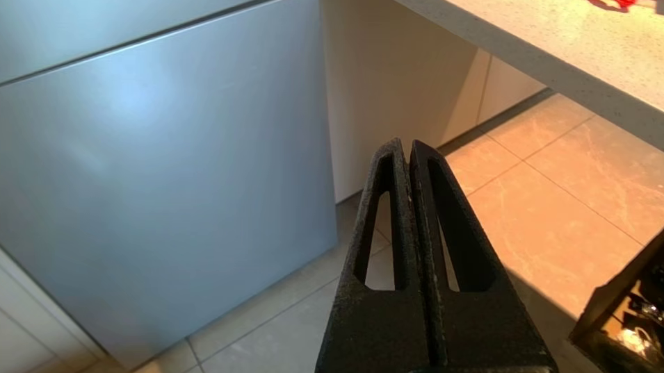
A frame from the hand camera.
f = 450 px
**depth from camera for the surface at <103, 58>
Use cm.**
Approx. 64.8 centimeters

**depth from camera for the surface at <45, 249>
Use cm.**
Approx. 79.1 centimeters

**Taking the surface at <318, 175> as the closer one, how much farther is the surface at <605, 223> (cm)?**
Approx. 23.2 centimeters

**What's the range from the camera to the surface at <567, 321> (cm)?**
Approx. 112.7 centimeters

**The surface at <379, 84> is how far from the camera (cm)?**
Approx. 111.9 centimeters

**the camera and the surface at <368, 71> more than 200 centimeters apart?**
No

